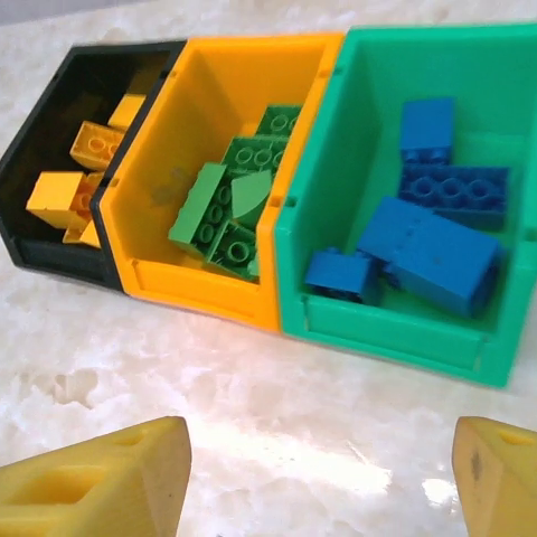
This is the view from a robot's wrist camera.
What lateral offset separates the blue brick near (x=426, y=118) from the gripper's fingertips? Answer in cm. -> right by 6.8
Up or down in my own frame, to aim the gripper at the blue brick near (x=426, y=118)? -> up
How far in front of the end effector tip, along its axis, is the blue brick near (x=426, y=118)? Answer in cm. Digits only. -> 22.0
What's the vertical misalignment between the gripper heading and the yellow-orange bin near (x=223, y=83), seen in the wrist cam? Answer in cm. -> up by 5.8
